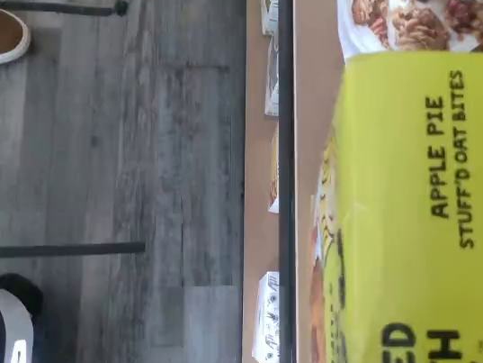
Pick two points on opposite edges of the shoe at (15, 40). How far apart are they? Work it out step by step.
Real span ≈ 8.0 cm
Opposite edges: (15, 15), (15, 59)
Span in pixels = 59 - 15 = 44 px
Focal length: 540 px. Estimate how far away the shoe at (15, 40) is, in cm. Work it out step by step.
Depth = focal length * real span / span in pixels = 540 * 8.0 / 44 = 98.2 cm
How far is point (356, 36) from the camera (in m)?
0.274
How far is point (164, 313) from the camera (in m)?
0.949
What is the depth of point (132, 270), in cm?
95.9
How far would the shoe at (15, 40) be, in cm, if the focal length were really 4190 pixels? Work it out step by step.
Depth = focal length * real span / span in pixels = 4190 * 8.0 / 44 = 761.8 cm
